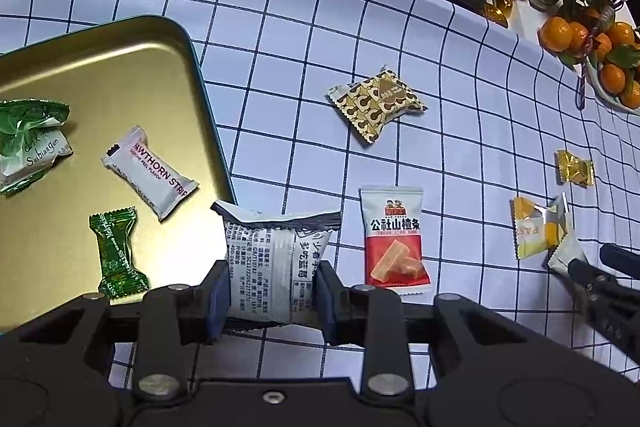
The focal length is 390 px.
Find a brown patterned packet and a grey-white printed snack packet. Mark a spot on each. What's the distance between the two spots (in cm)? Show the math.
Brown patterned packet: pixel (376, 100), depth ≈ 28.2 cm
Grey-white printed snack packet: pixel (274, 256), depth ≈ 13.7 cm
Gap in the image plane ≈ 11.5 cm
Depth gap = 28.2 − 13.7 = 14.5 cm
Straight-line distance = √(gap in the image plane² + depth gap²) = √(11.5² + 14.5²) = 18.5 cm
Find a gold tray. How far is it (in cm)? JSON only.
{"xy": [145, 73], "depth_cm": 28.5}
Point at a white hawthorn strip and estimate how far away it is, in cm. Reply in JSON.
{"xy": [151, 173], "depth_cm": 24.9}
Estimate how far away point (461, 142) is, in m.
0.306
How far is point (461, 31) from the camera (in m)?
0.315
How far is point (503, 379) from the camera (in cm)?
5.5
